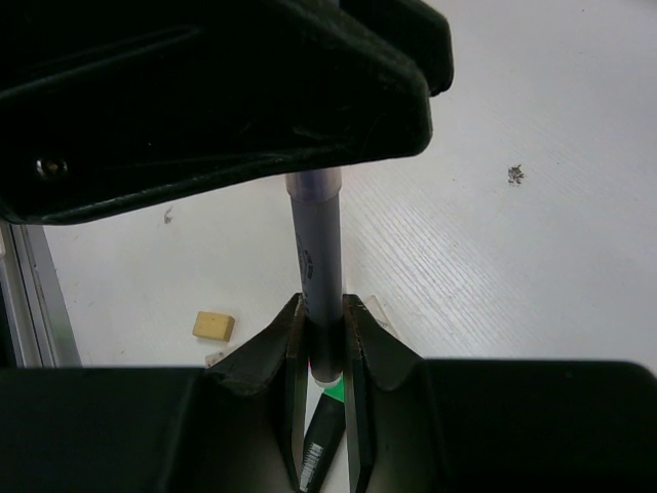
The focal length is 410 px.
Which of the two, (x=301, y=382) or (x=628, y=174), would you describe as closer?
(x=301, y=382)

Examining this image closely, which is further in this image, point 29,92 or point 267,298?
point 267,298

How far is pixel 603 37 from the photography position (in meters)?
0.410

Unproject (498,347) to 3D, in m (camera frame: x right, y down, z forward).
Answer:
(0.132, 0.079, 0.307)

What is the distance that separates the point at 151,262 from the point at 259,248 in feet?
0.395

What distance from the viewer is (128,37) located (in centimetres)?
6.0

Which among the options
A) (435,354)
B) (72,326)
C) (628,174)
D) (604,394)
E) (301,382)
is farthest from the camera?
(72,326)

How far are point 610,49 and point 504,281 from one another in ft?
0.907

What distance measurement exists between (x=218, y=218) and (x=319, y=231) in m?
0.347

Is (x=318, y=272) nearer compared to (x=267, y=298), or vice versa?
(x=318, y=272)

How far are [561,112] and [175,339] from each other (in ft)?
1.392

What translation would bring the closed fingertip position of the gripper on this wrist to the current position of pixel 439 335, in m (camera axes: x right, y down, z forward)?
(0.091, 0.051, 0.172)

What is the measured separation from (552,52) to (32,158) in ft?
1.592

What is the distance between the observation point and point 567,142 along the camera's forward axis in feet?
1.210

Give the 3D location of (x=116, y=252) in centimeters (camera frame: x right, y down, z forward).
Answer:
(-22.7, 0.8, 43.8)

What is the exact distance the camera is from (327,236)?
3.93 inches

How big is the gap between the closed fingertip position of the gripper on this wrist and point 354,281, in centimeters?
21.1

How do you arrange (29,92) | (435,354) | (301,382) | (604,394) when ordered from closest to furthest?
1. (604,394)
2. (29,92)
3. (301,382)
4. (435,354)

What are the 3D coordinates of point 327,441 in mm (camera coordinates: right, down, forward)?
(2, 144, 294)

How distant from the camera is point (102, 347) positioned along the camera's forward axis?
0.389 metres

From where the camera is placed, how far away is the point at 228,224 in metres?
0.418

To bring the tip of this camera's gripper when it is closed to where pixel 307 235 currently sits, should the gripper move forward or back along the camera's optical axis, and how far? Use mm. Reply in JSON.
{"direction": "back", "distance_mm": 50}

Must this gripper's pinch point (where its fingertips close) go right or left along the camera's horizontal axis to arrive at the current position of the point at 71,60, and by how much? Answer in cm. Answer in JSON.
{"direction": "left", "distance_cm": 4.1}

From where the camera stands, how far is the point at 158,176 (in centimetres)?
7.7

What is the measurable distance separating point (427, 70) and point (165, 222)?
0.415m

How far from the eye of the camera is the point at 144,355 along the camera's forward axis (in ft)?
1.228

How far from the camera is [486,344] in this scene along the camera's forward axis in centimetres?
31.0
